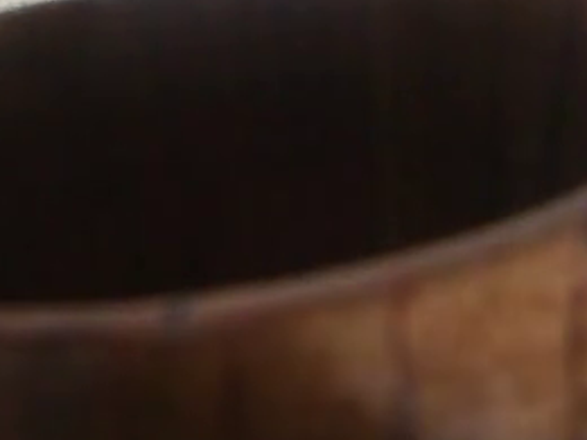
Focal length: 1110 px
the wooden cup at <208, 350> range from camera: 5.7 centimeters
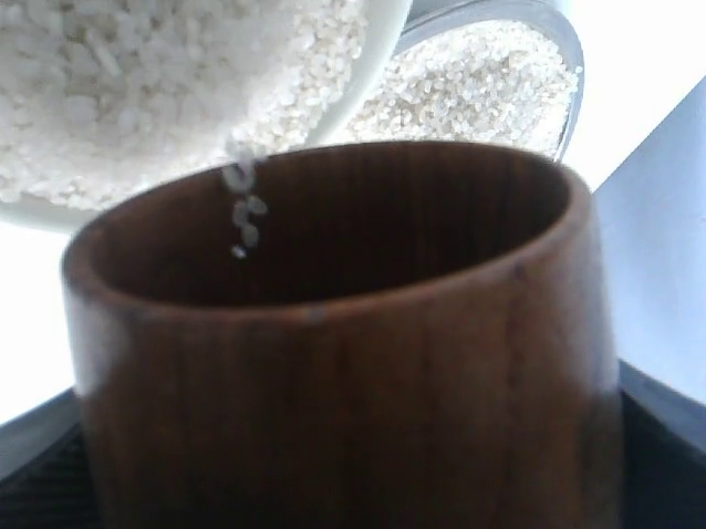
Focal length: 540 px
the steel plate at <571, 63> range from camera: 25.1 centimeters
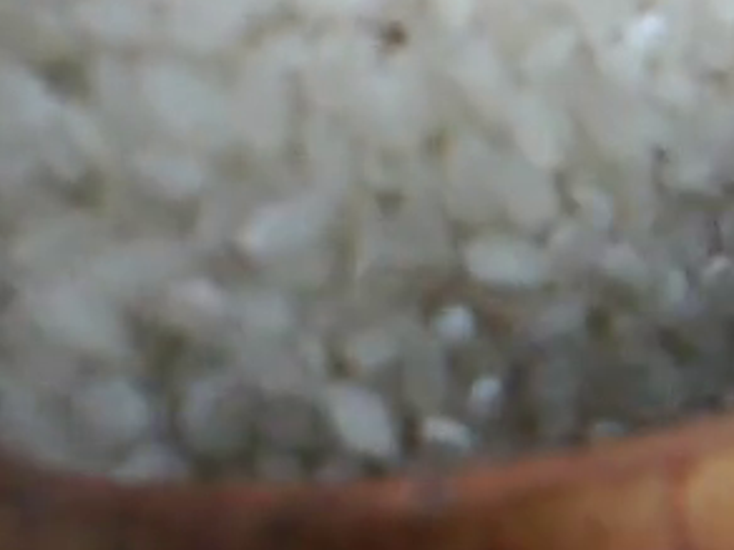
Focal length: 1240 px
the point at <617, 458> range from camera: 5.4 centimeters
